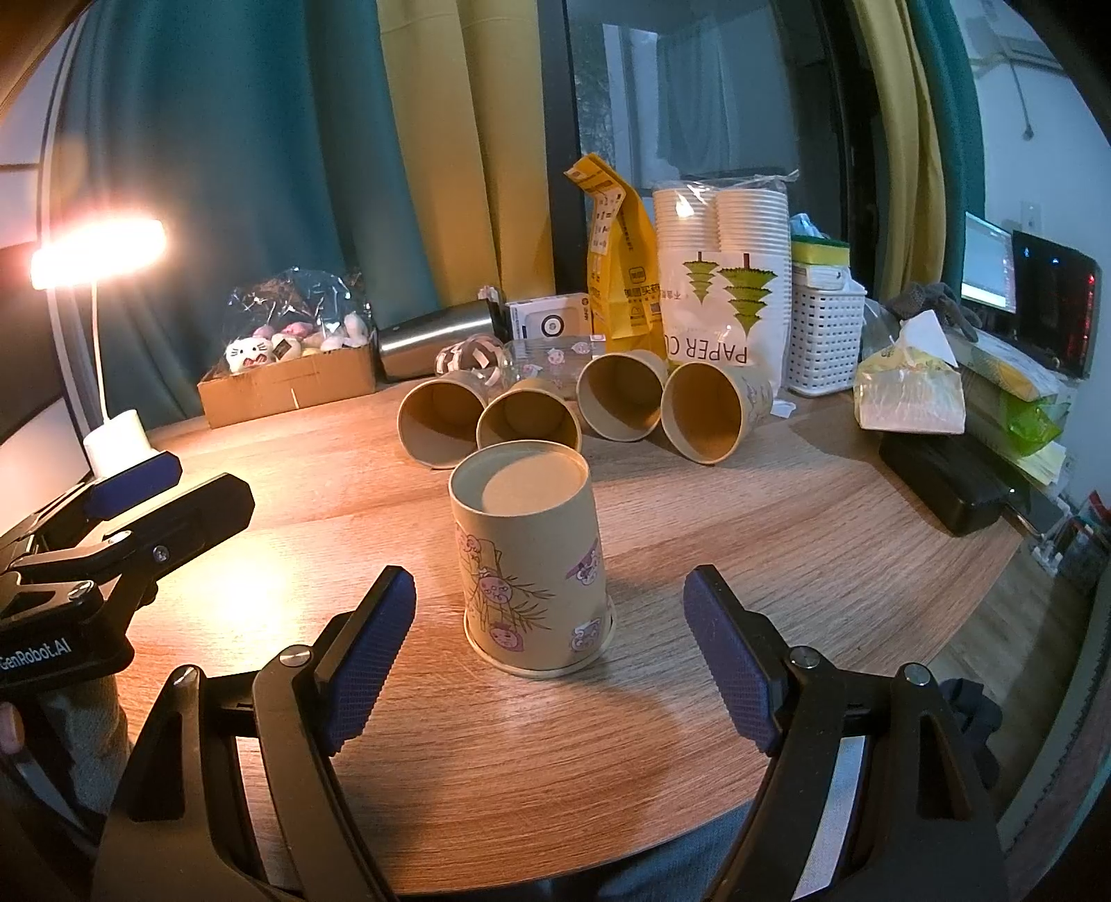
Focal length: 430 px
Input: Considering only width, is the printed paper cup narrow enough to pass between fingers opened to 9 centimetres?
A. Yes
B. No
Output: A
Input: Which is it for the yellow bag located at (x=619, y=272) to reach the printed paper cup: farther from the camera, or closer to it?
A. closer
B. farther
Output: A
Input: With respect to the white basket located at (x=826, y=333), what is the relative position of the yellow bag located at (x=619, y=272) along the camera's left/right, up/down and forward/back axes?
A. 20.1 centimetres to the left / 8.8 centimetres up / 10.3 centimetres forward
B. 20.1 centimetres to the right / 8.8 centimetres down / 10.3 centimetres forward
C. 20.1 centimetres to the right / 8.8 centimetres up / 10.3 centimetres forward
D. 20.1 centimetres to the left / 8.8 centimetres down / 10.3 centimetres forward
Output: A
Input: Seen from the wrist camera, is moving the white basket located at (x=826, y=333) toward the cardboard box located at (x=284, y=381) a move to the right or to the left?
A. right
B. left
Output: B
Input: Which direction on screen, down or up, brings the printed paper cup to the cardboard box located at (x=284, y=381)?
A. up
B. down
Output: A
